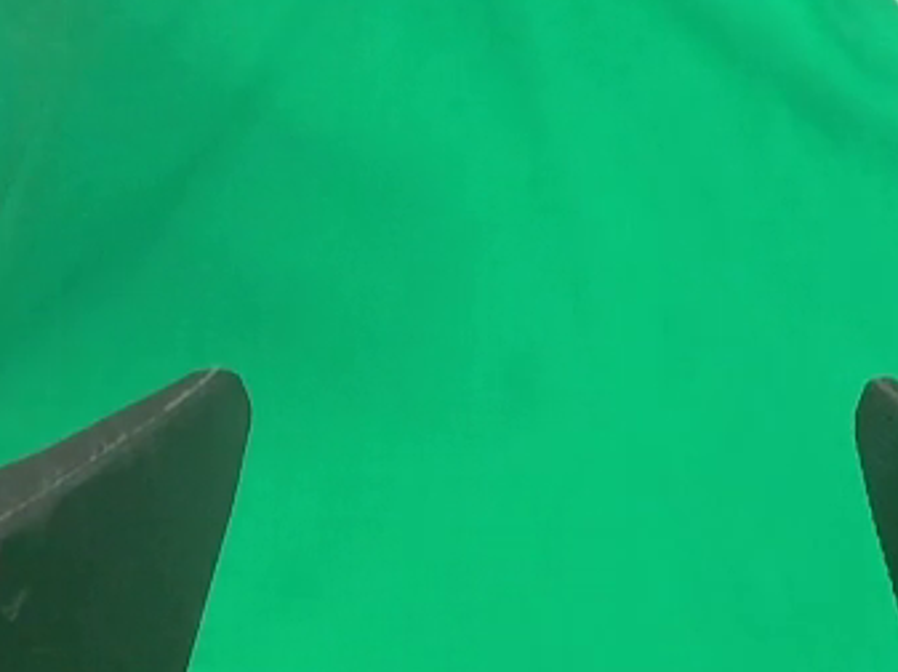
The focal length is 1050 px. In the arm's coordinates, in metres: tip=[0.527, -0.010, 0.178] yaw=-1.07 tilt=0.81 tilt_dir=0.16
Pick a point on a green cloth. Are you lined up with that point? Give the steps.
Green cloth: at (451, 76)
Spot straight below the gripper: (360, 264)
Offset right in the picture ≈ 0.028 m
Offset up in the picture ≈ 0.054 m
Picture right, in the arm's axes = (cos(yaw), sin(yaw)) = (cos(-1.07), sin(-1.07)) = (0.480, -0.877)
Picture up, in the arm's axes = (-sin(yaw), cos(yaw)) = (0.877, 0.480)
Move = offset right × picture right + offset up × picture up = 0.028 × (0.480, -0.877) + 0.054 × (0.877, 0.480) = (0.061, 0.001) m
Goal = tip + move = (0.527, -0.010) + (0.061, 0.001) = (0.588, -0.009) m
Length of the move = √(0.061² + 0.001²) = 0.061 m
Lined up (within 0.02 m)? 0.061 ≥ 0.02, so no
